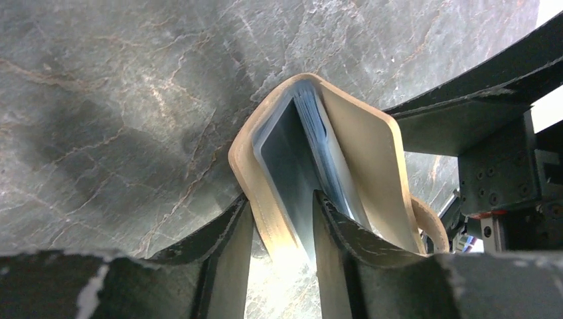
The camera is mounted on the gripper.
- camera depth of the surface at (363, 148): 5 in
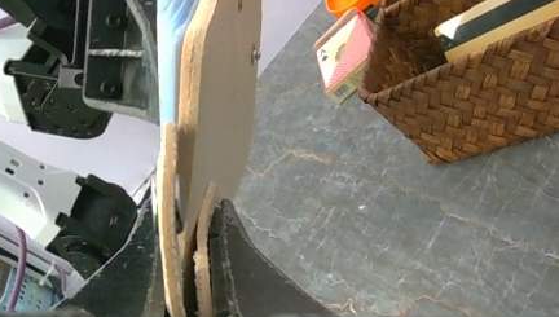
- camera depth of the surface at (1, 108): 15 in
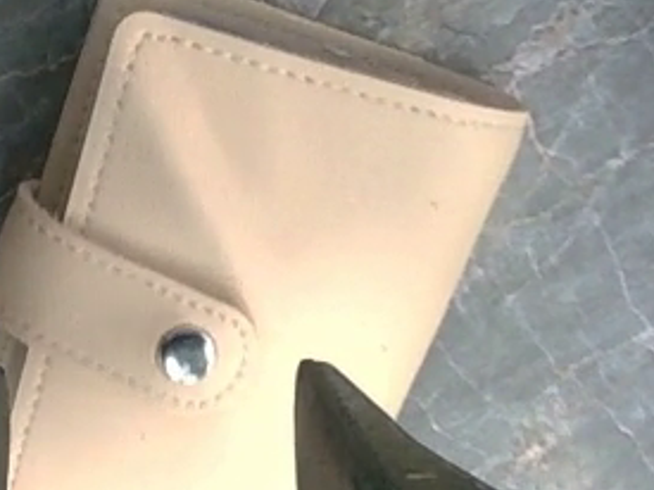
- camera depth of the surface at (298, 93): 6 in
